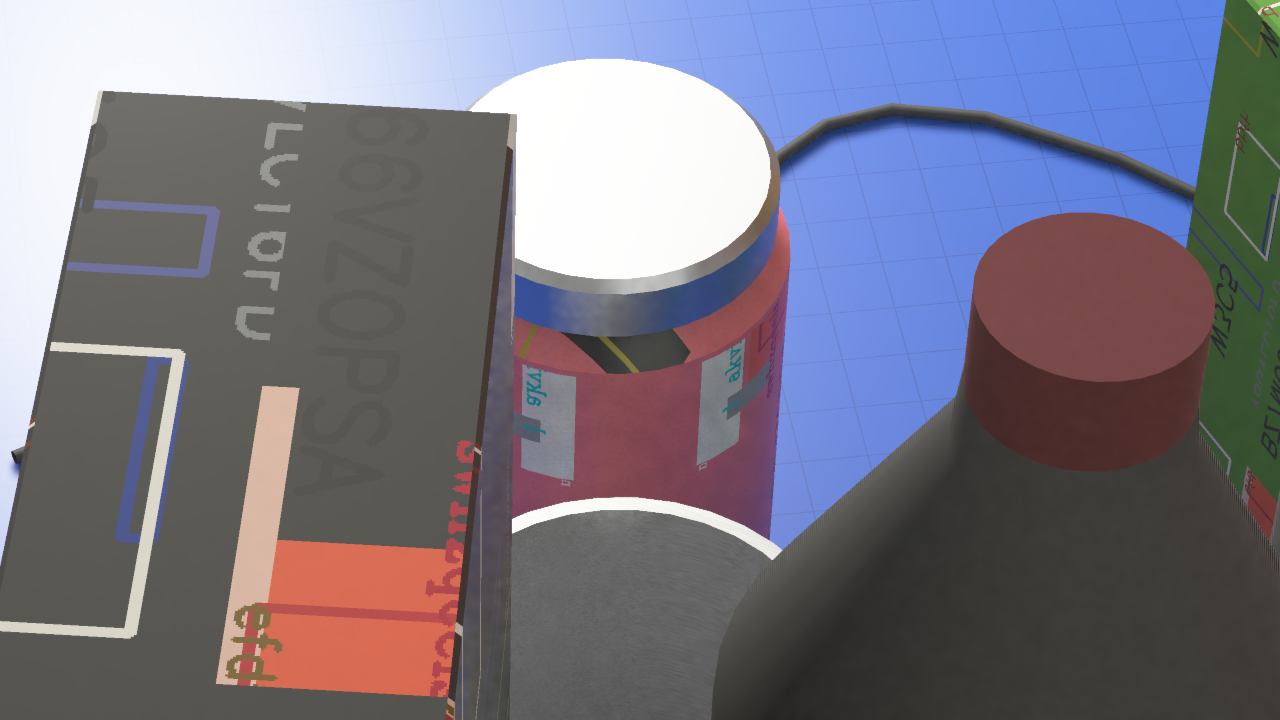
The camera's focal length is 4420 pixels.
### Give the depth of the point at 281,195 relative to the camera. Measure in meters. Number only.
0.569

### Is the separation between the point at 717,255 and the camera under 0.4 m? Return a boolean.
false

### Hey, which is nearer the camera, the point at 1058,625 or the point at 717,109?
point at 1058,625

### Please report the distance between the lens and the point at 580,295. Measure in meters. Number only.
0.815

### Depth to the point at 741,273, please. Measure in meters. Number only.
0.827

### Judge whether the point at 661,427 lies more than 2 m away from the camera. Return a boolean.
false

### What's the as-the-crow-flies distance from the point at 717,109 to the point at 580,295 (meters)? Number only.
0.055

